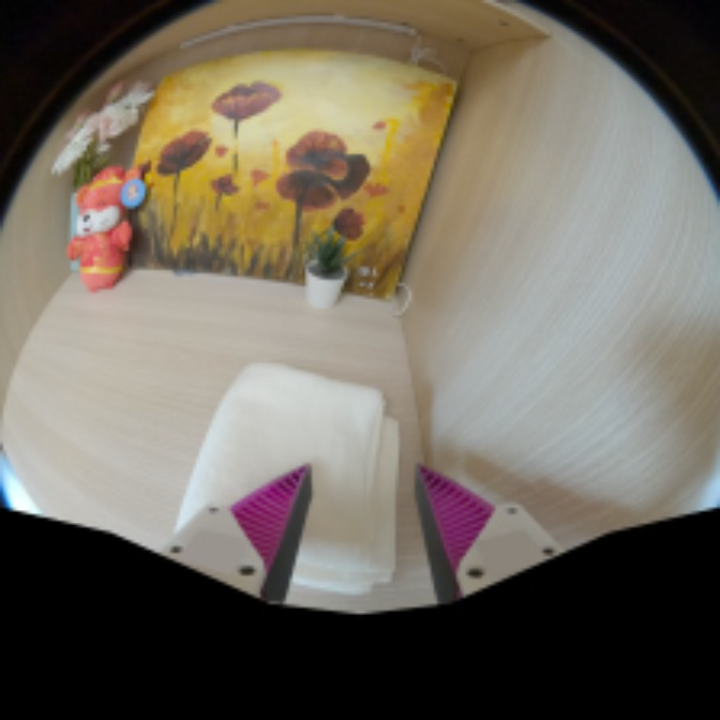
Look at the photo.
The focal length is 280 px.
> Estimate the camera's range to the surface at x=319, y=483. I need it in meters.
The depth is 0.199 meters.
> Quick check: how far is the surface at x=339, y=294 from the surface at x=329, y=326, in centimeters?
The distance is about 5.1 centimeters.
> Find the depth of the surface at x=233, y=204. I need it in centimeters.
It's roughly 33.0 centimeters from the lens.
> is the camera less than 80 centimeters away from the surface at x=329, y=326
yes
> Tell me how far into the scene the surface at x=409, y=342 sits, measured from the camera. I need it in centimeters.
The camera is 38.2 centimeters from the surface at x=409, y=342.
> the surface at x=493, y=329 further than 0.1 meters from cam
yes
